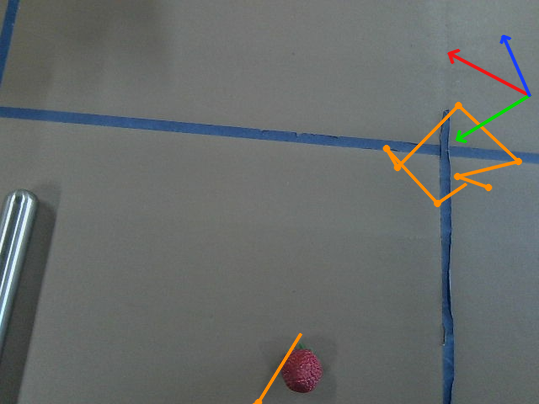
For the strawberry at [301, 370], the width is 3.1 centimetres.
